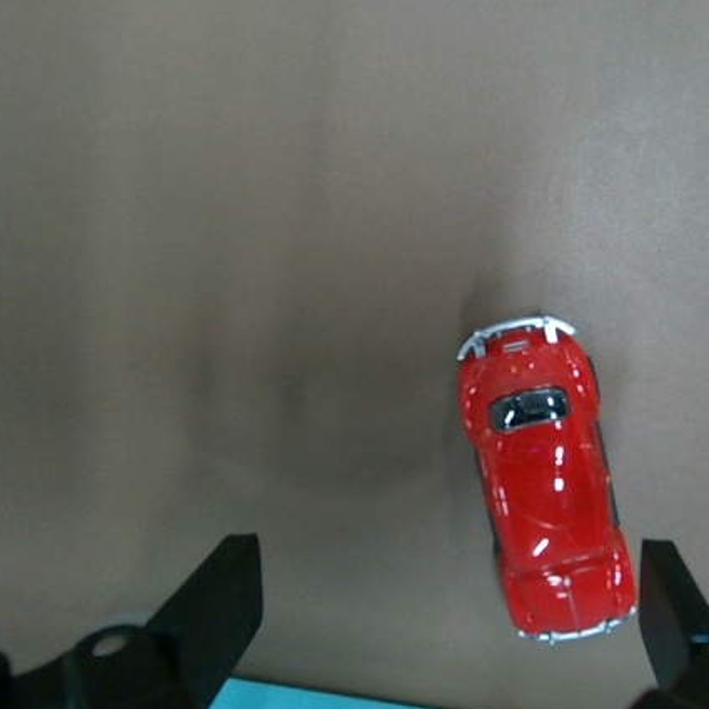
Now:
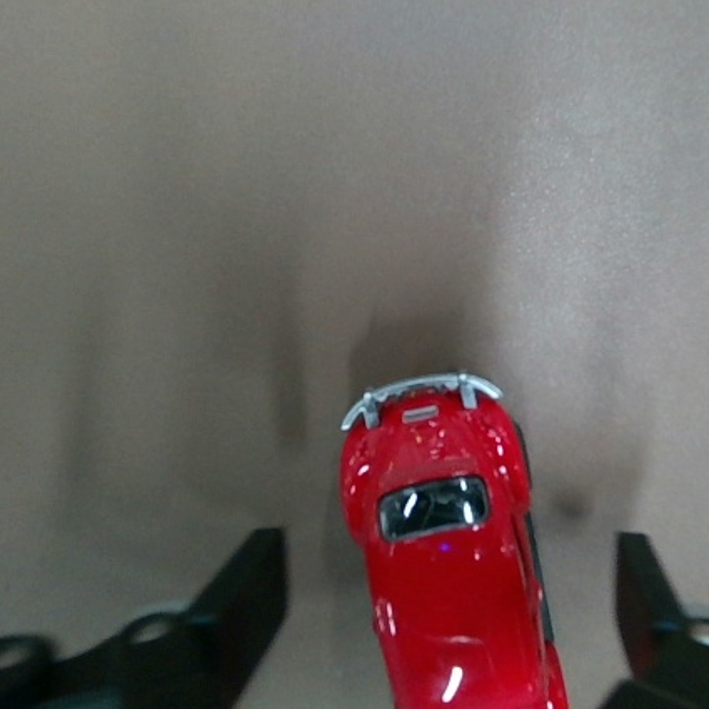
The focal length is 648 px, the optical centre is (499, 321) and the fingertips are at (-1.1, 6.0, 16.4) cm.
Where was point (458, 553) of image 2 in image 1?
[547, 443]
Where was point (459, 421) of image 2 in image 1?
[545, 351]
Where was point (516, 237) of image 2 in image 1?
[583, 214]
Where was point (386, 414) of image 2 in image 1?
[490, 347]
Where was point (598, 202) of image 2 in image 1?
[646, 185]
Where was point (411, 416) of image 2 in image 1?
[508, 347]
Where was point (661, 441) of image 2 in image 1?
[700, 368]
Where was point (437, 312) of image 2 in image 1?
[525, 273]
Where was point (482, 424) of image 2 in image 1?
[562, 354]
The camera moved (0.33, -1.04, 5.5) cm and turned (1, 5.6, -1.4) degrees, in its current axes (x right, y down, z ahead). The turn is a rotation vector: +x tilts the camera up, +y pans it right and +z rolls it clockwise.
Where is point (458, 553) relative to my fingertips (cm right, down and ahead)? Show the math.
In image 1: (547, 443)
Lens distortion: small
Without the rotation = (547, 443) rotated by (-1, -5.6, 1.4) degrees = (480, 455)
Shift in y = 455 - 553 = -98 px
Pixels from centre = 455 - 321 = 134 px
Depth = (focal length × move down - pixels from centre × move ahead) / shift = (648 × (-1.04) - 134 × 5.5) / (-98) = (-673.92 - 737) / (-98) = -1410.92 / (-98) = 14.4 cm
Right of the camera = (x - centre x) × depth / focal length = (458 - 499) × 14.4 / 648 = -0.9 cm
Down from the camera = (y - centre y) × depth / focal length = (553 - 321) × 14.4 / 648 = 5.2 cm
From the fingertips = (right, down, depth) - fingertips = (-0.9, 5.2, 14.4) - (-1.1, 6.0, 16.4) = (0.2, -0.8, -2.0) cm
Is that point where the fingertips would close? yes
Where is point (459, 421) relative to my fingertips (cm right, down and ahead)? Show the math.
In image 1: (545, 351)
Lens distortion: small
Without the rotation = (545, 351) rotated by (-1, -5.6, 1.4) degrees = (481, 363)
Shift in y = 363 - 421 = -58 px
Pixels from centre = 363 - 321 = 42 px
Depth = (focal length × move down - pixels from centre × move ahead) / shift = (648 × (-1.04) - 42 × 5.5) / (-58) = (-673.92 - 231) / (-58) = -904.92 / (-58) = 15.6 cm
Right of the camera = (x - centre x) × depth / focal length = (459 - 499) × 15.6 / 648 = -1.0 cm
Down from the camera = (y - centre y) × depth / focal length = (421 - 321) × 15.6 / 648 = 2.4 cm
From the fingertips = (right, down, depth) - fingertips = (-1.0, 2.4, 15.6) - (-1.1, 6.0, 16.4) = (0.1, -3.6, -0.8) cm
Is that point where the fingertips would close? no
